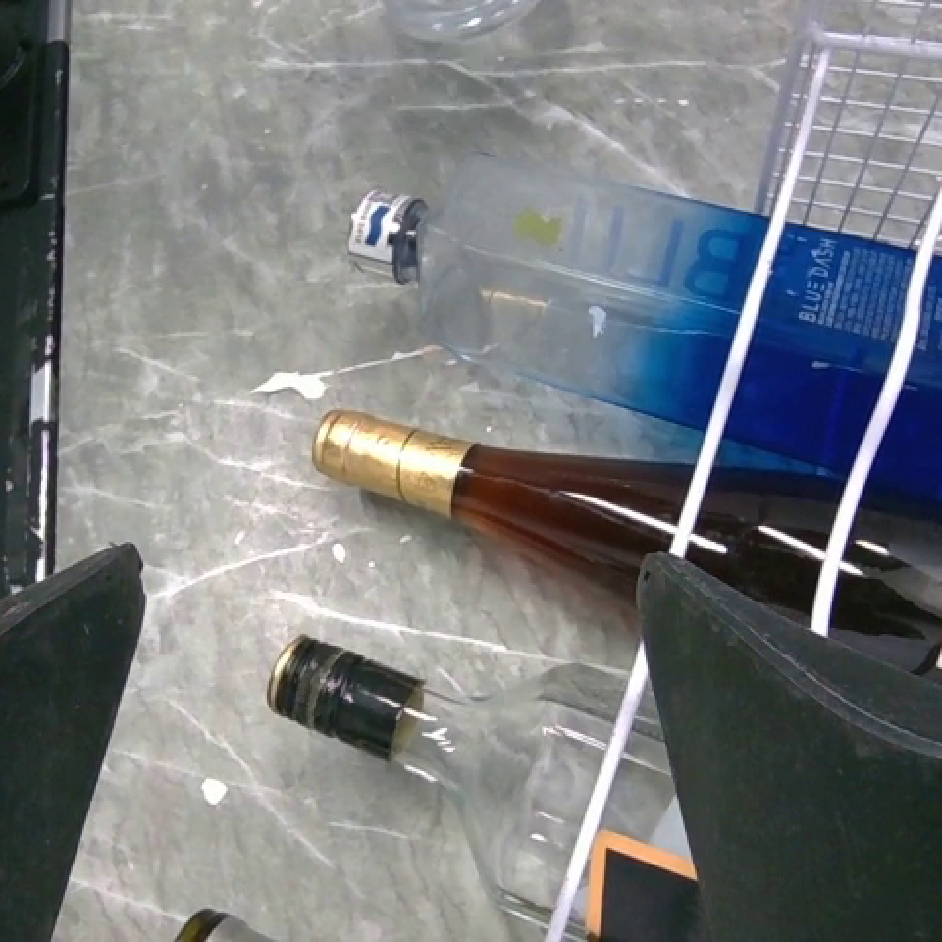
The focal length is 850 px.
The gripper must shift which way to line up with the racked blue bottle @ (827, 295), left or right?
Right.
What is the depth value of the racked blue bottle @ (827, 295)?
27.2 cm.
